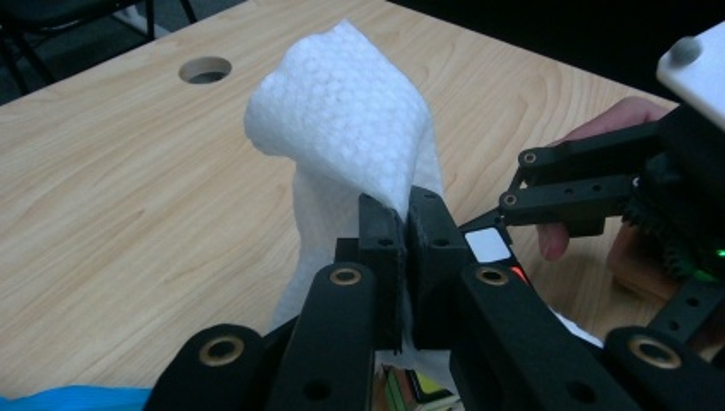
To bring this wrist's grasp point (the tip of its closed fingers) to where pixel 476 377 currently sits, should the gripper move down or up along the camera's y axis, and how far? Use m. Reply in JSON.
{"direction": "down", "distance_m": 0.024}

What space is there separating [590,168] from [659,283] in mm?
66

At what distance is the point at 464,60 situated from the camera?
38.7 cm

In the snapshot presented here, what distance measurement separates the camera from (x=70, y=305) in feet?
0.677

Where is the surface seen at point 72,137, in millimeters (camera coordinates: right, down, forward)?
(-229, -53, 292)

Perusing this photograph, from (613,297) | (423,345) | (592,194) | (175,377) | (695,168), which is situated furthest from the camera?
(613,297)

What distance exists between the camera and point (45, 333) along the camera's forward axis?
19.6 centimetres

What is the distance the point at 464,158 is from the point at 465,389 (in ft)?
0.797

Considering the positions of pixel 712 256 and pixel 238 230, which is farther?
pixel 238 230

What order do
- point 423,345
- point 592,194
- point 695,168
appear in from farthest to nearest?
1. point 592,194
2. point 695,168
3. point 423,345

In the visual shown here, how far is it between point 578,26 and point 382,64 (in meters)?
0.619

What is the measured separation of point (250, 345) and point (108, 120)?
0.329m

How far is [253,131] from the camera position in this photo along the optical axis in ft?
0.358

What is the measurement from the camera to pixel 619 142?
145mm

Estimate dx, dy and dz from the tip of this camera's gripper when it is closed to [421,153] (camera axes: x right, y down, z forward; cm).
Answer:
(0.9, -2.3, 0.6)

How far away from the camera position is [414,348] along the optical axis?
3.39 inches

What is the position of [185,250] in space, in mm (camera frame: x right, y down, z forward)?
(-110, 29, 231)

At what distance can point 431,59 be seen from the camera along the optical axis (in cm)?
38.6

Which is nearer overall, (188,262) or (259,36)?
(188,262)

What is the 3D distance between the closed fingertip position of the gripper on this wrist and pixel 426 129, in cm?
3.4

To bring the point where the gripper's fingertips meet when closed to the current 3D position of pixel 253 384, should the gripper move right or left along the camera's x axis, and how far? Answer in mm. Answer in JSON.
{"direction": "left", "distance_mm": 26}

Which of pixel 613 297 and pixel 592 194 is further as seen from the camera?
pixel 613 297

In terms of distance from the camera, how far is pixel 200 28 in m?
0.410

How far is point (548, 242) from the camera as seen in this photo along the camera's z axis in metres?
0.168

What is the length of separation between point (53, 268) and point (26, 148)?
0.126 m

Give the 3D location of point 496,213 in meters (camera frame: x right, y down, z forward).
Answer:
(0.062, 0.004, 0.168)

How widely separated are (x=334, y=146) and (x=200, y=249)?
0.555 feet
